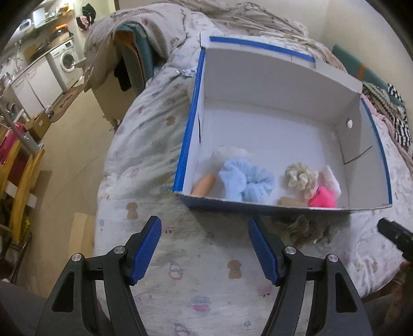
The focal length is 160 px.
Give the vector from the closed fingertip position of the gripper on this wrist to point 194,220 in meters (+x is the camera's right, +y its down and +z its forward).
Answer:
(-0.014, 0.029, 0.091)

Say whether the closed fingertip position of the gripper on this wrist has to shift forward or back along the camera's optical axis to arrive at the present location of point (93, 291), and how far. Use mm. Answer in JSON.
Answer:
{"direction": "back", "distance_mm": 77}

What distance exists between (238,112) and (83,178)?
100.9 cm

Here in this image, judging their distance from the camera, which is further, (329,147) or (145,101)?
(145,101)

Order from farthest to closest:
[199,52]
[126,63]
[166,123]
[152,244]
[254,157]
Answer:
[199,52]
[126,63]
[166,123]
[254,157]
[152,244]

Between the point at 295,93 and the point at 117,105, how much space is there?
0.903 metres

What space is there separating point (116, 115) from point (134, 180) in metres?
0.860

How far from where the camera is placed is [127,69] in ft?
1.345

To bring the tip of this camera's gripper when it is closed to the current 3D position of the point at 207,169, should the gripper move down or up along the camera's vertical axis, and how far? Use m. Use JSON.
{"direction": "up", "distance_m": 0.045}

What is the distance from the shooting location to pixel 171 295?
0.542ft

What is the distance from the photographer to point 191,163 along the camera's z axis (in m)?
0.181

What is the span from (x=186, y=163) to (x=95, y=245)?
0.668ft

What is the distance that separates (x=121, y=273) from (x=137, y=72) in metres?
0.564

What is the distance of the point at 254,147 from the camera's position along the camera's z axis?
26.6cm

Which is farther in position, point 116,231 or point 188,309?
point 116,231

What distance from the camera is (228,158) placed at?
0.721ft

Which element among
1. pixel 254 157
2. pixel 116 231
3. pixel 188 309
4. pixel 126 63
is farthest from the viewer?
pixel 126 63

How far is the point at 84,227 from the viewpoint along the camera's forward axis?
0.530 m

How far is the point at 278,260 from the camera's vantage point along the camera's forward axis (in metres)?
0.065

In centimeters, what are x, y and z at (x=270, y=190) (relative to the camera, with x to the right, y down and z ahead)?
(9.8, 2.2, 22.0)

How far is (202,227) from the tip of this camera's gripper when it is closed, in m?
0.094

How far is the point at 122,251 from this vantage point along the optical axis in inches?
2.73

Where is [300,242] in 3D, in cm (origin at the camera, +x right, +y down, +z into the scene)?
(15.0, 10.2, 20.1)

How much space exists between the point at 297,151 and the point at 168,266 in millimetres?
292

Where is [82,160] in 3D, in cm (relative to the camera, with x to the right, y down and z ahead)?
(-86.6, -10.7, 87.5)

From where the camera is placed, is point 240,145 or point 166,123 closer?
point 240,145

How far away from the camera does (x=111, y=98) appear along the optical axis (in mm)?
713
